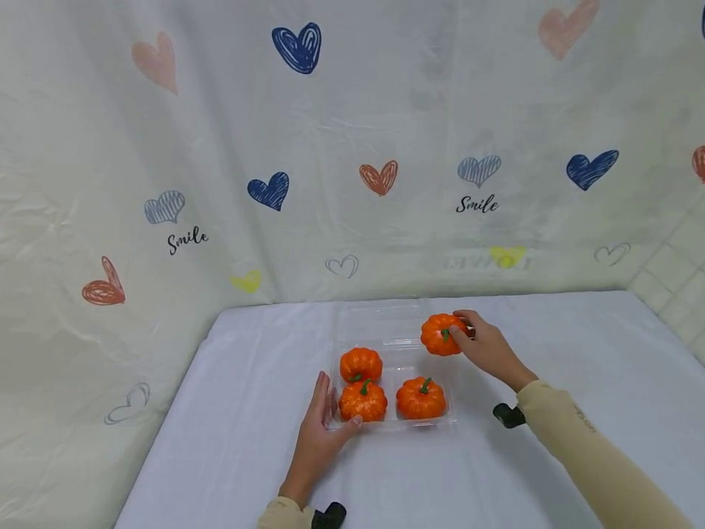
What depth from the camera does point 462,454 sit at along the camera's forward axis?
1.794 ft

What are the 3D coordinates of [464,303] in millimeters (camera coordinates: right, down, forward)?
(269, 104, 814)

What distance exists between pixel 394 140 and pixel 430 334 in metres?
0.394

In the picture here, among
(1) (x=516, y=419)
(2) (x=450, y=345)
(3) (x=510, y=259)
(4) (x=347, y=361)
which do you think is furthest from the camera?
(3) (x=510, y=259)

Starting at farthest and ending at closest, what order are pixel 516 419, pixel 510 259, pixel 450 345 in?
pixel 510 259, pixel 450 345, pixel 516 419

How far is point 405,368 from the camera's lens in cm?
67.3

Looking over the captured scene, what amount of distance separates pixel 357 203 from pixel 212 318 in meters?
0.466

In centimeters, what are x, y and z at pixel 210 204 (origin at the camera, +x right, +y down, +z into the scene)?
(-26.8, -12.7, 67.2)

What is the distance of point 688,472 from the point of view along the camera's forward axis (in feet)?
1.652

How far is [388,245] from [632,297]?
59.1 cm

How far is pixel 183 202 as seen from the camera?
0.645 metres

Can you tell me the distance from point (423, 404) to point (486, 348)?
6.07 inches

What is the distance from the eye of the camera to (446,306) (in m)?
0.804

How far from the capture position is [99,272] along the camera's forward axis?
1.562 feet

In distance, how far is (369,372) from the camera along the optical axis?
0.620 meters

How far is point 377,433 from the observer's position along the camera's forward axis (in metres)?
0.585

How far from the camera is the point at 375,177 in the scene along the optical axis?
0.673 metres

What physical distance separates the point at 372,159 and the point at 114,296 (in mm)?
481

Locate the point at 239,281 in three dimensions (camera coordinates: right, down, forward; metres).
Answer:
(-0.257, 0.043, 0.811)

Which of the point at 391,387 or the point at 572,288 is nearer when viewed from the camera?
the point at 391,387

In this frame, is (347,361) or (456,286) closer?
(347,361)

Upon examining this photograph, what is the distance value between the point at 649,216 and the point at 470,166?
0.396 metres

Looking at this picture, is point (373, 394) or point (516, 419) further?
point (373, 394)
